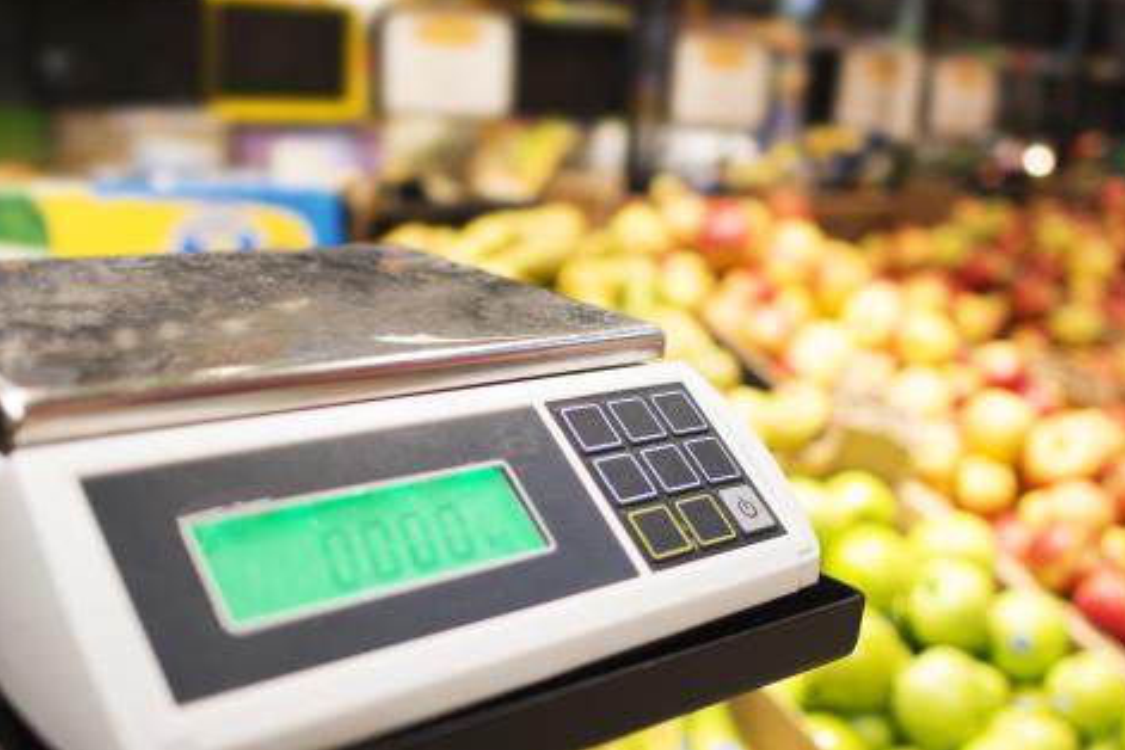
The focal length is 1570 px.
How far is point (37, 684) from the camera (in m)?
0.49
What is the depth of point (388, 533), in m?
0.54
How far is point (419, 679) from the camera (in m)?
0.52
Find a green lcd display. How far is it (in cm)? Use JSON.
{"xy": [361, 541], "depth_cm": 53.6}
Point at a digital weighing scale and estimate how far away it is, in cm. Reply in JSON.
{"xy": [290, 490], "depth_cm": 53.1}
